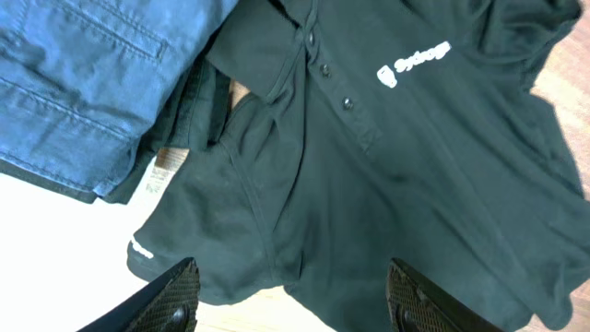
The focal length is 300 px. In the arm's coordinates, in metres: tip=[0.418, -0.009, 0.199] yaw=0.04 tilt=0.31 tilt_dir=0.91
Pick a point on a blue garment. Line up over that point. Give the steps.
Blue garment: pixel (97, 54)
Where the gripper would land: (252, 157)
Gap right in the picture ≈ -0.096 m
Gap up in the picture ≈ 0.079 m
Picture right, in the arm's axes = (cos(yaw), sin(yaw)) = (cos(0.04), sin(0.04)) = (0.999, 0.040)
Picture up, in the arm's axes = (-sin(yaw), cos(yaw)) = (-0.040, 0.999)
Move = gap right × picture right + gap up × picture up = -0.096 × (0.999, 0.040) + 0.079 × (-0.040, 0.999) = (-0.099, 0.075) m
Target = tip + move = (0.418, -0.009) + (-0.099, 0.075) = (0.319, 0.066) m
Distance to move = √((-0.099)² + 0.075²) = 0.124 m
Lined up before moving (within 0.02 m)? 0.124 ≥ 0.02, so no
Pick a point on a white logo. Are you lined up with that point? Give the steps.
White logo: pixel (437, 52)
Where the gripper would land: (252, 157)
Gap right in the picture ≈ 0.183 m
Gap up in the picture ≈ 0.102 m
Picture right, in the arm's axes = (cos(yaw), sin(yaw)) = (cos(0.04), sin(0.04)) = (0.999, 0.040)
Picture up, in the arm's axes = (-sin(yaw), cos(yaw)) = (-0.040, 0.999)
Move = gap right × picture right + gap up × picture up = 0.183 × (0.999, 0.040) + 0.102 × (-0.040, 0.999) = (0.179, 0.109) m
Target = tip + move = (0.418, -0.009) + (0.179, 0.109) = (0.597, 0.100) m
Distance to move = √(0.179² + 0.109²) = 0.210 m
Lined up (within 0.02 m)? 0.210 ≥ 0.02, so no
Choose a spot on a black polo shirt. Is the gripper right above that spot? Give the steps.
Black polo shirt: pixel (390, 156)
Where the gripper would land: (252, 157)
Gap right in the picture ≈ 0.147 m
Gap up in the picture ≈ -0.005 m
Picture right, in the arm's axes = (cos(yaw), sin(yaw)) = (cos(0.04), sin(0.04)) = (0.999, 0.040)
Picture up, in the arm's axes = (-sin(yaw), cos(yaw)) = (-0.040, 0.999)
Move = gap right × picture right + gap up × picture up = 0.147 × (0.999, 0.040) + (-0.005) × (-0.040, 0.999) = (0.147, 0.001) m
Target = tip + move = (0.418, -0.009) + (0.147, 0.001) = (0.565, -0.008) m
Distance to move = √(0.147² + 0.001²) = 0.147 m
Lined up (within 0.02 m)? 0.147 ≥ 0.02, so no
